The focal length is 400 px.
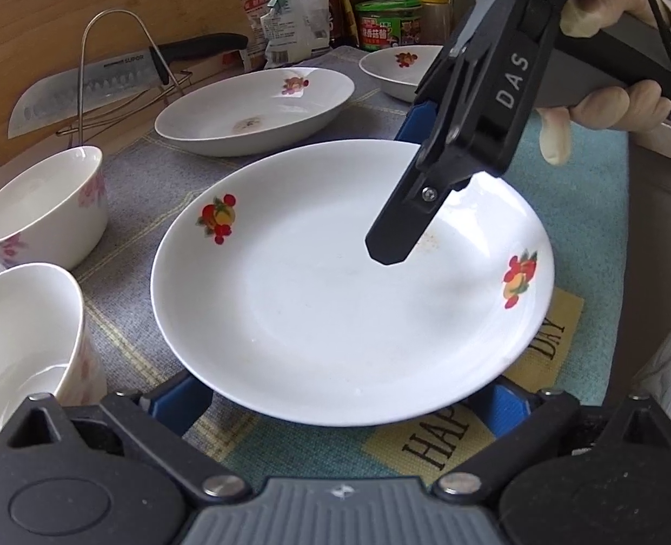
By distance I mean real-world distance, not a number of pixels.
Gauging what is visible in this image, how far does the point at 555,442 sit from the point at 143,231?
259mm

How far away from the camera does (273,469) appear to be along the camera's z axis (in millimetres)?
133

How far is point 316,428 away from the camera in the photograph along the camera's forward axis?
0.145 metres

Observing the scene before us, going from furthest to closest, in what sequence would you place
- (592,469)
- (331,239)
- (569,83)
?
(331,239), (569,83), (592,469)

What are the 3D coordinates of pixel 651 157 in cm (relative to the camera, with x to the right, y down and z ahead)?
(45.6, -16.5, 43.0)

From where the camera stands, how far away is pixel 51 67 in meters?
0.285

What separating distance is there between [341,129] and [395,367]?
239mm

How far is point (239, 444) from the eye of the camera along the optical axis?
0.141 meters

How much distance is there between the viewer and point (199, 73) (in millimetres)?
519

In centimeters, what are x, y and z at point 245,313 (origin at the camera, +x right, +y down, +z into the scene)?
(-4.1, 1.9, 18.1)

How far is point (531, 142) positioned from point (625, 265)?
0.149 meters

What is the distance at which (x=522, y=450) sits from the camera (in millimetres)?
67

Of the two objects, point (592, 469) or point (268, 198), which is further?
point (268, 198)

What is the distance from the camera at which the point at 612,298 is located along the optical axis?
17.3 centimetres

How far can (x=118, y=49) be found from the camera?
0.331 m

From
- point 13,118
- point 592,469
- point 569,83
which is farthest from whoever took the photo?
point 13,118

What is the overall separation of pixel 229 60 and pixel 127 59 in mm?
218

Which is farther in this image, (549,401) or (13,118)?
(13,118)

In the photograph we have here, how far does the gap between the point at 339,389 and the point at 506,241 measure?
106mm

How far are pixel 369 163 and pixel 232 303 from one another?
119 mm

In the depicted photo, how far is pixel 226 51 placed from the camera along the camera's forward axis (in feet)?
1.370

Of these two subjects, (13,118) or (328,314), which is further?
(13,118)

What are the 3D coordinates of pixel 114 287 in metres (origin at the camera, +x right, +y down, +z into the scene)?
(-0.130, 0.009, 0.212)
